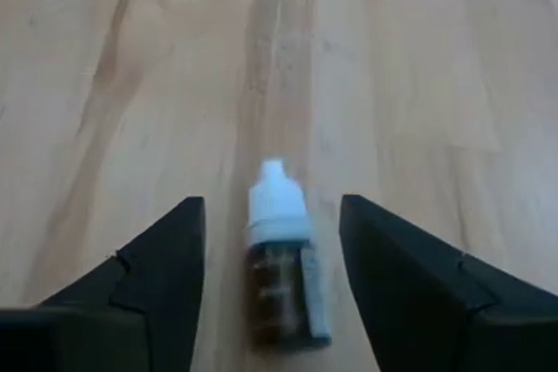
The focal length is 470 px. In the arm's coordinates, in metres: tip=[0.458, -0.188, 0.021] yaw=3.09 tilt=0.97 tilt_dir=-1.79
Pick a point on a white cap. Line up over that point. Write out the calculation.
White cap: at (276, 206)
Spot straight below the gripper: (263, 220)
Error right in the picture ~ 0.003 m
Error up in the picture ~ 0.004 m
Picture right, in the arm's axes = (cos(yaw), sin(yaw)) = (cos(3.09), sin(3.09)) = (-0.999, 0.052)
Picture up, in the arm's axes = (-sin(yaw), cos(yaw)) = (-0.052, -0.999)
Move = error right * picture right + error up * picture up = 0.003 * (-0.999, 0.052) + 0.004 * (-0.052, -0.999) = (-0.003, -0.004) m
Goal = tip + move = (0.458, -0.188) + (-0.003, -0.004) = (0.455, -0.192) m
Distance to move = sqrt((-0.003)**2 + (-0.004)**2) = 0.005 m
Lined up before the move (within 0.02 m)? 0.005 < 0.02, so yes
